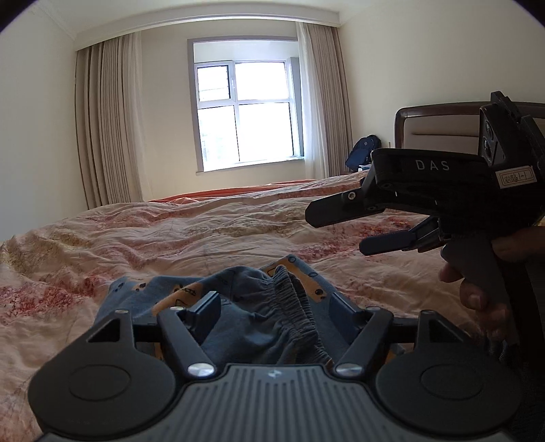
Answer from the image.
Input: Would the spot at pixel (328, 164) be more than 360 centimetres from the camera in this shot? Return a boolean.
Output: false
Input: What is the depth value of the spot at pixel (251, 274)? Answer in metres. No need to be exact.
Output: 0.23 metres
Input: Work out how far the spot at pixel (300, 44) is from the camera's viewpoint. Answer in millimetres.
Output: 2415 millimetres
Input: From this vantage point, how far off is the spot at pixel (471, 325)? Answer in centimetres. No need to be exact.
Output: 19 centimetres
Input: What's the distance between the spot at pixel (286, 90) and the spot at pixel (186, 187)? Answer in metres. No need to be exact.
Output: 2.07 metres
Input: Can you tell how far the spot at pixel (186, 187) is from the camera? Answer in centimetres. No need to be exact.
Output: 263 centimetres
